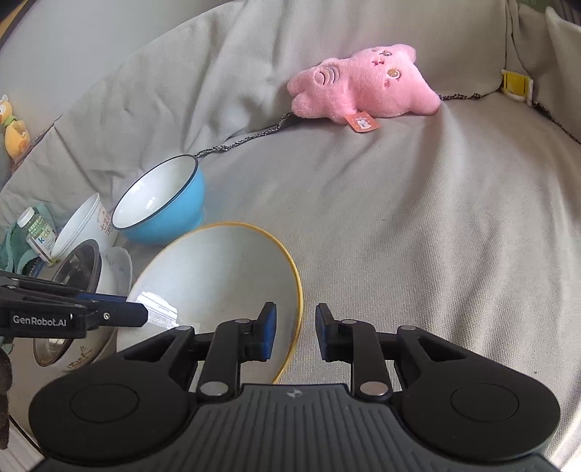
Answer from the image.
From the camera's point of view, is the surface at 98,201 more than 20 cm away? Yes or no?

Yes

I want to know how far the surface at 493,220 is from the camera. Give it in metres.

0.203 m

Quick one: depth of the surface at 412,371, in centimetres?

6.6 cm

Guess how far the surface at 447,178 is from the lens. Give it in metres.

0.241 m

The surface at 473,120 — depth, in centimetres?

31.6 cm

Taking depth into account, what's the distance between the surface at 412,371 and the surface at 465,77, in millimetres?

578 mm

